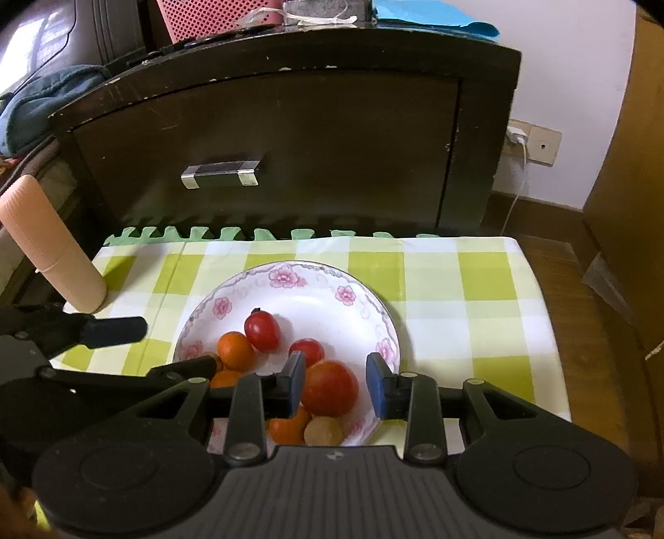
Q1. Find the distance between the point at (459, 499) and the point at (428, 111). [inches] Tell me briefly.
A1. Measured in 3D, the distance from the point at (459, 499) to the point at (428, 111) is 10.4 inches.

Q2. Find the distance between the point at (305, 185) and the point at (210, 194). [inches] Tell me briefly.
A2. Measured in 3D, the distance from the point at (305, 185) to the point at (210, 194) is 4.6 inches.

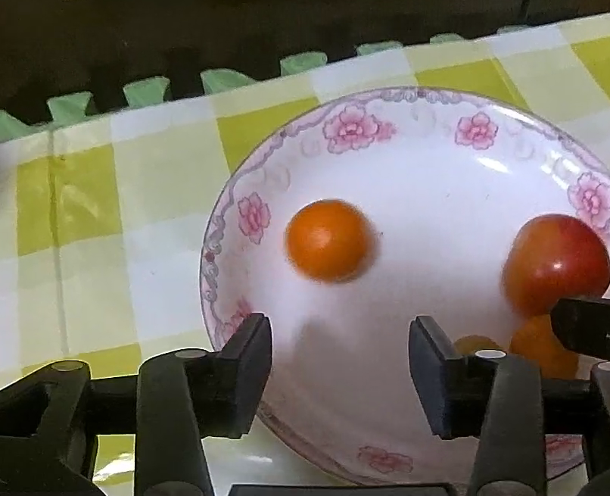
Q3. Find the distance between the point at (346, 205) and the point at (202, 402). [inches] Tell me briefly.
A3. Measured in 3D, the distance from the point at (346, 205) to the point at (202, 402) is 5.4 inches.

Q4. Find the distance between the point at (23, 291) and the point at (332, 67). [inches] Tell me briefly.
A4. Measured in 3D, the distance from the point at (23, 291) to the point at (332, 67) is 8.0 inches.

